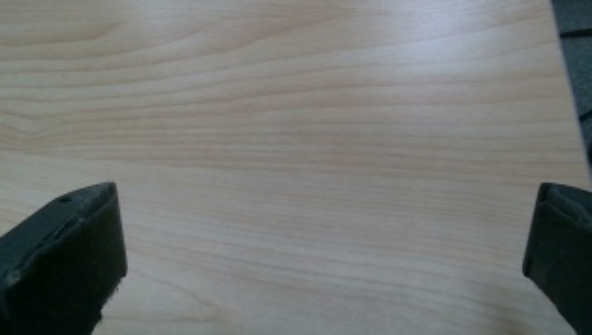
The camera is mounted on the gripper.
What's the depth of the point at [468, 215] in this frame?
about 0.12 m
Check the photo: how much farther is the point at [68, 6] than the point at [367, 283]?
about 0.11 m
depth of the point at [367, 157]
about 0.14 m
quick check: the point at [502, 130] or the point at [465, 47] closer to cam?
the point at [502, 130]
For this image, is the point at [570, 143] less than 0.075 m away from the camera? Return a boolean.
false
